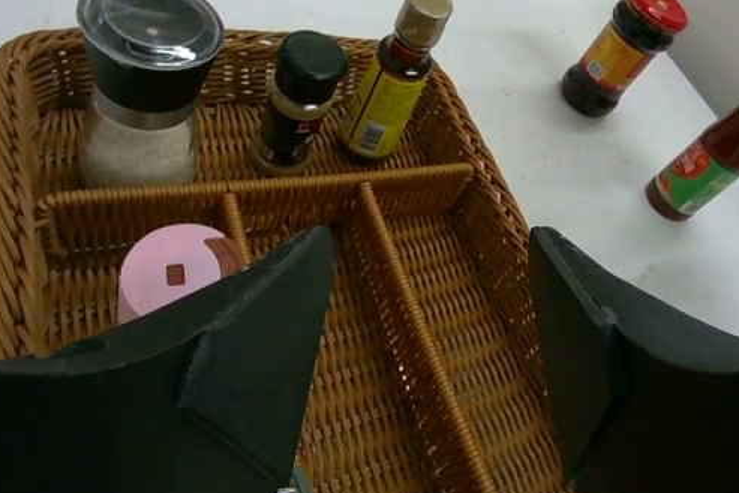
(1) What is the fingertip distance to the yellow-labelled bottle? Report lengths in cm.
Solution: 23.3 centimeters
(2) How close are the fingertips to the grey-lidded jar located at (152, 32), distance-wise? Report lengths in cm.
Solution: 19.4 centimeters
